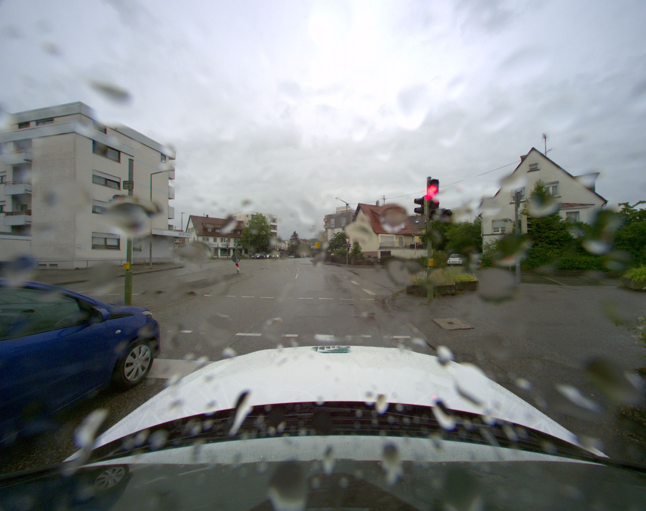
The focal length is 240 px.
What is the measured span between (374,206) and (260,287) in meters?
30.5

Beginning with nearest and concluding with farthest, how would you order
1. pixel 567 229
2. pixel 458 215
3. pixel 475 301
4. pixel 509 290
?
1. pixel 475 301
2. pixel 509 290
3. pixel 567 229
4. pixel 458 215

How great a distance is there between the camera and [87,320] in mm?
2339

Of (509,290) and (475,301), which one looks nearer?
(475,301)

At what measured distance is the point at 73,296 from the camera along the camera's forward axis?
2.22 meters

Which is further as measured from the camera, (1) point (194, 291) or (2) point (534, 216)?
(2) point (534, 216)

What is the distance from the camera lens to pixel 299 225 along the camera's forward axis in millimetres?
63278

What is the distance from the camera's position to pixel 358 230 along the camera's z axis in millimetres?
38038

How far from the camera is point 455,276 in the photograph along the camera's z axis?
353 inches

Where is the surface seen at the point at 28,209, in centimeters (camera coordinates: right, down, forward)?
(-2841, -419, 2297)

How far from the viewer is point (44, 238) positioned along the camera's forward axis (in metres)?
21.8

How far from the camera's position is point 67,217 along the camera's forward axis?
2125 cm

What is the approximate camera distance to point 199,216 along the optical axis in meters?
75.3

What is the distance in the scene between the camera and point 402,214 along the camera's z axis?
38.1 m

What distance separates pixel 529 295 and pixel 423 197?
4.36m

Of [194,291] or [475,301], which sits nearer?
[475,301]

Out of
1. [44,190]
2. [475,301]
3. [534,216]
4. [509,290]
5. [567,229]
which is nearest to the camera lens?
[475,301]

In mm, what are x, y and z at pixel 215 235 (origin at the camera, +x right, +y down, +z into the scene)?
(-34005, -5502, 73508)

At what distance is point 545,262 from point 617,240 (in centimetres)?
414

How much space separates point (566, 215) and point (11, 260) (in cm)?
3793

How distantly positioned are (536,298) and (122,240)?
32.8 meters

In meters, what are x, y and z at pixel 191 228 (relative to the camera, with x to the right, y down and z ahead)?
(-41.00, -7.44, 72.79)

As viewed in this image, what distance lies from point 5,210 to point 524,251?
4762cm
